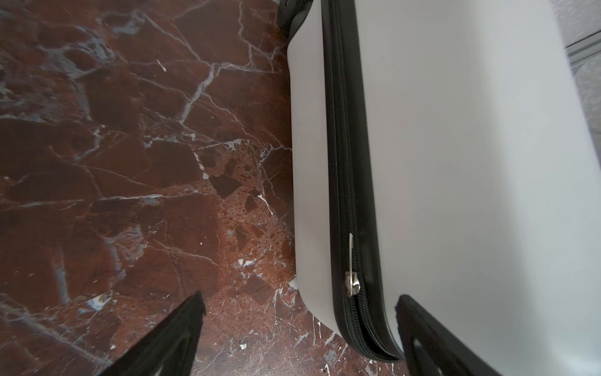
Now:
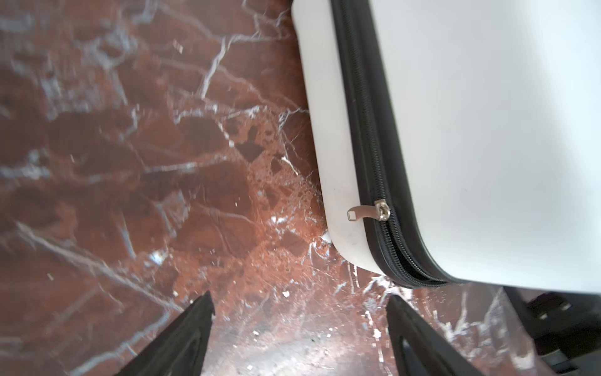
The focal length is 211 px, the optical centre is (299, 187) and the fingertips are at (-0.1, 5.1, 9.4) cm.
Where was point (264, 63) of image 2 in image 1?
[252, 95]
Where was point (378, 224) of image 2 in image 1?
[346, 296]
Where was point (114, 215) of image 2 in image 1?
[50, 251]
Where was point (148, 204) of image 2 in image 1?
[96, 238]
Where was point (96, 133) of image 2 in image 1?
[46, 150]
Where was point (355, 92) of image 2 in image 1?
[338, 157]
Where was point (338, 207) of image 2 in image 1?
[308, 260]
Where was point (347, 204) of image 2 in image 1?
[318, 258]
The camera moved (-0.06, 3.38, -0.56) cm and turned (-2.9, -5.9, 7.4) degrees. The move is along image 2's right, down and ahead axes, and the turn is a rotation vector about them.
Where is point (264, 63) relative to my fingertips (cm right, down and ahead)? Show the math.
Match in image 1: (252, 95)
Lens distortion: small, but non-square pixels can throw off triangulation
Estimated depth ≈ 26.8 cm
Right of the camera ≈ -4.5 cm
Down from the camera ≈ -14.7 cm
Offset = (right, down, depth) - fingertips = (-4.5, -14.7, 26.8) - (-0.1, 5.1, 9.4) = (-4.4, -19.8, 17.4) cm
Is that point where the fingertips would close? no
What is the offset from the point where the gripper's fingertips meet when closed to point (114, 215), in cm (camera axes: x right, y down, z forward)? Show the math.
Match in image 1: (50, 251)
Lens distortion: small
Without the rotation = (50, 251) rotated by (2.9, 5.9, -7.4) degrees = (108, 260)
Parallax in y = 260 - 215 = 45 px
Pixels from centre = 260 - 187 = 73 px
Depth = (focal length · move down - pixels from centre · move ahead) / parallax = (211 · 3.38 - 73 · (-0.56)) / 45 = (713.18 - (-40.88)) / 45 = 754.06 / 45 = 16.8 cm
Right of the camera = (x - centre x) · depth / focal length = (114 - 299) · 16.8 / 211 = -14.7 cm
Down from the camera = (y - centre y) · depth / focal length = (215 - 187) · 16.8 / 211 = 2.2 cm
Offset = (right, down, depth) - fingertips = (-14.7, 2.2, 16.8) - (-0.1, 5.1, 9.4) = (-14.6, -2.9, 7.4) cm
Is that point where the fingertips would close? no
